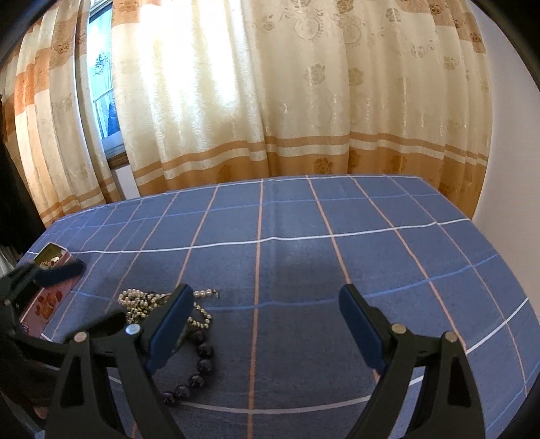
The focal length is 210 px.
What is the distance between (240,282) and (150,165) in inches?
29.60

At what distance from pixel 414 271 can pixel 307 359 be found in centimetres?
14.8

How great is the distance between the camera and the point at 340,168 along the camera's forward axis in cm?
68.8

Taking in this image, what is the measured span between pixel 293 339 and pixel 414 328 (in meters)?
0.11

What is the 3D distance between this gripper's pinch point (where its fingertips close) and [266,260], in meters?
0.10

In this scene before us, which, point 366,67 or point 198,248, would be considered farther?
point 366,67

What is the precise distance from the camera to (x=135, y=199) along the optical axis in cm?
43.0

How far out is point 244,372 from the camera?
0.13m

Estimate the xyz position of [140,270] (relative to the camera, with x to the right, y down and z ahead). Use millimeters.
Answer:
(-161, 52, 232)

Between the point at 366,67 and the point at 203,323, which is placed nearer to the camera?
the point at 203,323

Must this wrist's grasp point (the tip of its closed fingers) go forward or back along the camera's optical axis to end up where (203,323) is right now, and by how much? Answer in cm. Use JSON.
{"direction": "forward", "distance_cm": 3.5}

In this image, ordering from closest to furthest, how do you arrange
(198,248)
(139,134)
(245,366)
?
1. (245,366)
2. (198,248)
3. (139,134)

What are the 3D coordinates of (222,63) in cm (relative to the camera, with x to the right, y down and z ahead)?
(-14.0, -57.7, 53.1)

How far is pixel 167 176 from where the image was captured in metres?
0.69

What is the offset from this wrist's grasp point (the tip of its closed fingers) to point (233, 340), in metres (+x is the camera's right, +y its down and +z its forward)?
(-0.026, 0.053, 0.022)

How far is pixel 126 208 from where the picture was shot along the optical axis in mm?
397

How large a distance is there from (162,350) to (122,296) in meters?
0.18

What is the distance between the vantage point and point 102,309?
0.590 ft

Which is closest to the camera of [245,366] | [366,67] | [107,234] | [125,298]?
[245,366]

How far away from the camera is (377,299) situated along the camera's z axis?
16.2cm

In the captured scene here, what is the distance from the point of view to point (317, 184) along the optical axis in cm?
37.2

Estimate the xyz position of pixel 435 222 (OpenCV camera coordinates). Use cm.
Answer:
(26.3, -1.3, 23.6)

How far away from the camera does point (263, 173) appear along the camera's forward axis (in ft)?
2.41

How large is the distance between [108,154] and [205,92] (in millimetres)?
597

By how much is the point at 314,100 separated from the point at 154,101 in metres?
0.54

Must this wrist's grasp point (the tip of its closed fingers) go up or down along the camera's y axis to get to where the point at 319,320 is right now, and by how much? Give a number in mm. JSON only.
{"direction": "down", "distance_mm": 39}

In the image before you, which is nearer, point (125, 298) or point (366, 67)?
point (125, 298)
